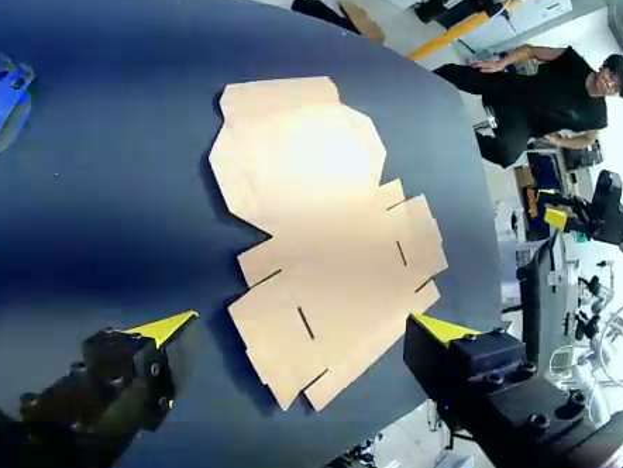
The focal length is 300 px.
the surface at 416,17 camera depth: 95.2 inches.
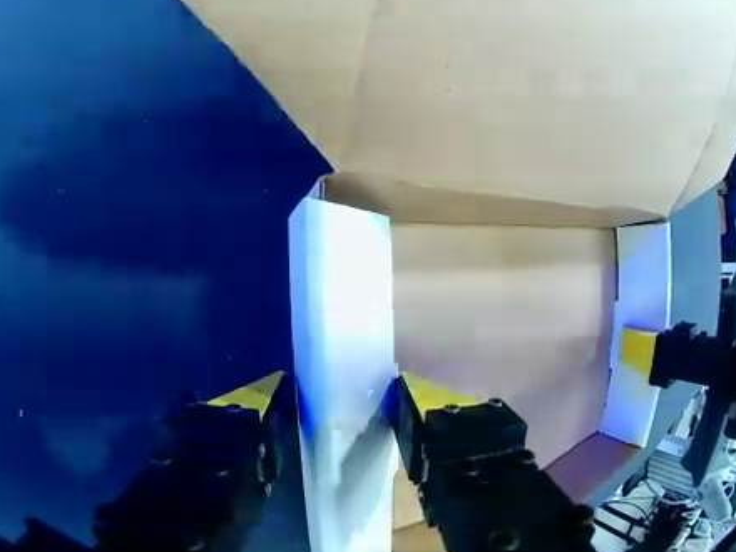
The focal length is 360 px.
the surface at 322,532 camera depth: 3.8 inches.
